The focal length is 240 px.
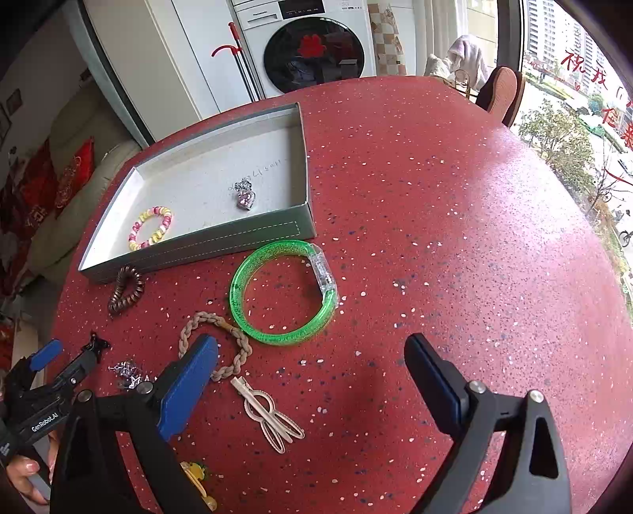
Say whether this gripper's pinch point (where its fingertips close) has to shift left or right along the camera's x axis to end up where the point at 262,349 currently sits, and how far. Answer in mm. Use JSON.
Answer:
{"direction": "left", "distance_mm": 32}

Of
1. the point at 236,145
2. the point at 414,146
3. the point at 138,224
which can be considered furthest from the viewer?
the point at 236,145

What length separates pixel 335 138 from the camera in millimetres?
260

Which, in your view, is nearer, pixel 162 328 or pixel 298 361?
pixel 298 361

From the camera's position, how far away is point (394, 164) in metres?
0.22

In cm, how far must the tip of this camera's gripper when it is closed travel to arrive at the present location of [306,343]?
2.2

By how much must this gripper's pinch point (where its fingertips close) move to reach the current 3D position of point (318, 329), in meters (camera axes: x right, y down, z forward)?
(0.004, -0.001, 0.016)

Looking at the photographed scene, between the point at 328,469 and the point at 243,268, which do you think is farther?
the point at 243,268

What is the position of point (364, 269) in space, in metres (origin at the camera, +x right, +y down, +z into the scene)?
(0.038, -0.001, 0.167)

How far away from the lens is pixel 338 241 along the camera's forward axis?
18.3 centimetres

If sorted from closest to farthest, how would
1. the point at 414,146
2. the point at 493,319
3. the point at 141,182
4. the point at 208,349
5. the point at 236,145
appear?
the point at 208,349
the point at 493,319
the point at 414,146
the point at 236,145
the point at 141,182

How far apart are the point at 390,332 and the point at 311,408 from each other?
0.220 feet

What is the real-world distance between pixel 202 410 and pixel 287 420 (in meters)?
0.06

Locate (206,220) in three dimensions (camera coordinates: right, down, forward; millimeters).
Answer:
(-102, -49, 223)

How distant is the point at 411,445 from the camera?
0.10 m

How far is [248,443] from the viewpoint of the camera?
0.12 metres

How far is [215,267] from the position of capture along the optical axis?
0.20m

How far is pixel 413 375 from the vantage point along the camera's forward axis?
9.9cm

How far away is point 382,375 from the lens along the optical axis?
129 mm

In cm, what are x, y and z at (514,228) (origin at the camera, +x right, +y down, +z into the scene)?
(18.0, -3.7, 15.5)

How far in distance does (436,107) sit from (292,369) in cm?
39.7

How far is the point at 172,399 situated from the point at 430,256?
0.570 ft

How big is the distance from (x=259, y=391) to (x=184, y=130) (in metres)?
0.53

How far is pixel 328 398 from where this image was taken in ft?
0.42

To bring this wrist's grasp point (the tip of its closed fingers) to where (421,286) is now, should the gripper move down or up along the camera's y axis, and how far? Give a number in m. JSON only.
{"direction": "up", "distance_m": 0.026}

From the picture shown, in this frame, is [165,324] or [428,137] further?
[428,137]
